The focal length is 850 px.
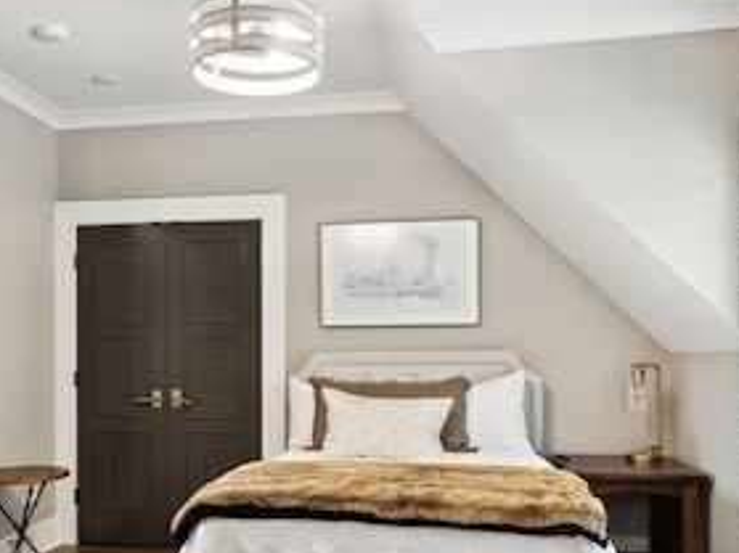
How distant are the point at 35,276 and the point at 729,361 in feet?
12.4

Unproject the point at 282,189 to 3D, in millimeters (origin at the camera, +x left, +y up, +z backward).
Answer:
(537, 508, -5144)

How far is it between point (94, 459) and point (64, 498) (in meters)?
0.31

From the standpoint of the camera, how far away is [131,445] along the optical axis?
200 inches

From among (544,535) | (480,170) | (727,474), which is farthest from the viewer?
(480,170)

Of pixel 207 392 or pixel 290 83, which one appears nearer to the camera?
pixel 290 83

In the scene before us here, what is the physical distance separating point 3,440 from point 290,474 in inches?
86.5

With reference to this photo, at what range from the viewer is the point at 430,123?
4900 mm

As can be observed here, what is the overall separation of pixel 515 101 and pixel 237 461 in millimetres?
2598

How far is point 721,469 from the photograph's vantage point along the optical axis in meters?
3.95

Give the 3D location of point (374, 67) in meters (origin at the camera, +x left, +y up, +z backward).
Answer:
(-0.01, 1.10, -4.70)

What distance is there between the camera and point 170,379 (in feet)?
16.7

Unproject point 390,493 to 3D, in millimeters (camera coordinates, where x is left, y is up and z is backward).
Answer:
(-68, -741, -2844)

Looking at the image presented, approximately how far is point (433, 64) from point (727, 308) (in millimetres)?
1652

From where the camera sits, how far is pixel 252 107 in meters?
5.20

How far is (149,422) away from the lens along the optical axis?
506cm

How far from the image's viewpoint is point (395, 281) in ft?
16.4

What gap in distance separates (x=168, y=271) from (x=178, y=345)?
459 millimetres

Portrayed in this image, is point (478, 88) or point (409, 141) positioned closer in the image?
point (478, 88)

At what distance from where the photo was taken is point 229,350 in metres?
5.08

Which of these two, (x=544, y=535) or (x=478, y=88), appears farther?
(x=478, y=88)

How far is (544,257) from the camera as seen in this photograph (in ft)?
16.2

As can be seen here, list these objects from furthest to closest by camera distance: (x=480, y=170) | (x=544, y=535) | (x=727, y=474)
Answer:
(x=480, y=170)
(x=727, y=474)
(x=544, y=535)
